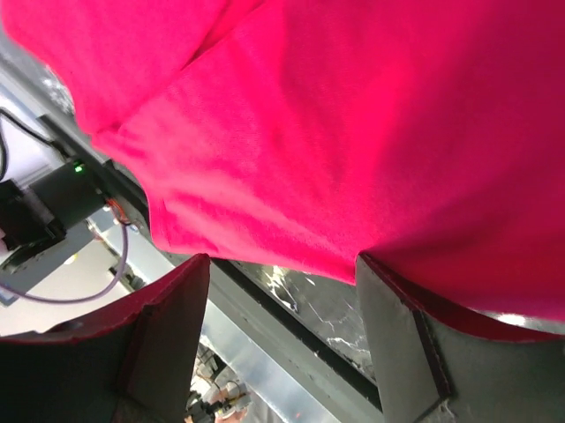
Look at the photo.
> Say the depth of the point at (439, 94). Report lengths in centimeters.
8.7 cm
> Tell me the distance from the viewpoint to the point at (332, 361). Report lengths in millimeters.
278 mm
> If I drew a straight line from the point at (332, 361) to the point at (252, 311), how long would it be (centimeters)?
9.0 cm
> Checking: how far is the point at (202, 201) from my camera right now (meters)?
0.206 m
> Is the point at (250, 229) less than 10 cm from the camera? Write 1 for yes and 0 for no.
0
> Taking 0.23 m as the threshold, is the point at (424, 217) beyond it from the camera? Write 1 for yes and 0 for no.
0
